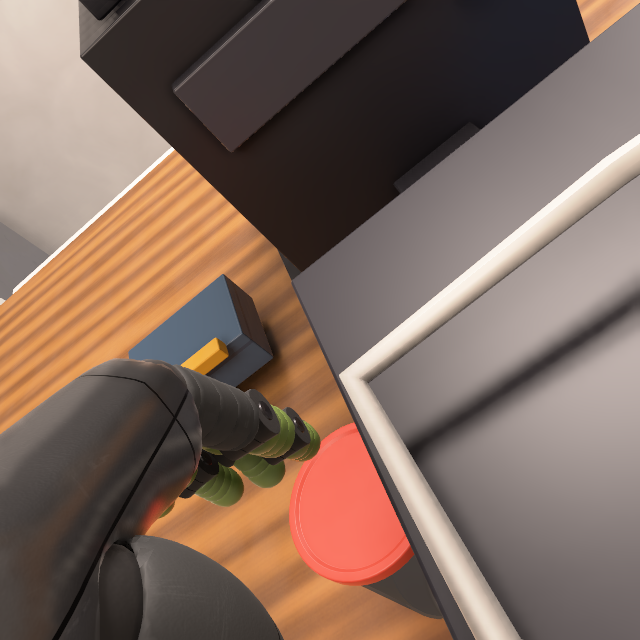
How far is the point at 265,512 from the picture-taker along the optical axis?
54.0 cm

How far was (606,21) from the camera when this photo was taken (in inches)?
24.38

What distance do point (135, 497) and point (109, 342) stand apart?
31.49 inches

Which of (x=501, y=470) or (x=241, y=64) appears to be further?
(x=241, y=64)

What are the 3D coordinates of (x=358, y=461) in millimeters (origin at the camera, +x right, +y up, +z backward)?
(23, -84, -365)

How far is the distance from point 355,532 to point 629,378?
0.207m

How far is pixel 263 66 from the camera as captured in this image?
411 mm

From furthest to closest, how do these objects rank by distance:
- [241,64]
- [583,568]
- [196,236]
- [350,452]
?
[196,236], [241,64], [350,452], [583,568]

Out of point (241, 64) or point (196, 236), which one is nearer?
point (241, 64)

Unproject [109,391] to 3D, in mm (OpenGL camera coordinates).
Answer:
(-41, -14, -119)

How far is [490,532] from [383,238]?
0.442ft

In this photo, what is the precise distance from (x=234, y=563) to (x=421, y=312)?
41.7 centimetres

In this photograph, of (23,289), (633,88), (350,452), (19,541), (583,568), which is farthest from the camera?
(23,289)

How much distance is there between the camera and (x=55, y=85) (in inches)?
98.27

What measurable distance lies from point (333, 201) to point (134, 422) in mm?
416

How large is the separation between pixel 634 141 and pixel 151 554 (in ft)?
0.533

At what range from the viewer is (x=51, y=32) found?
2.376 metres

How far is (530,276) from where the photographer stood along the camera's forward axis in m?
0.212

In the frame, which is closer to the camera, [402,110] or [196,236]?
[402,110]

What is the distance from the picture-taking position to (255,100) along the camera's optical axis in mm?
424

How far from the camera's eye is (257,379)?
0.638 m

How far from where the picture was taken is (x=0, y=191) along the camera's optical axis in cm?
269.4

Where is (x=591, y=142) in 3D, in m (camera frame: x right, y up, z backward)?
(0.101, 0.066, -0.228)
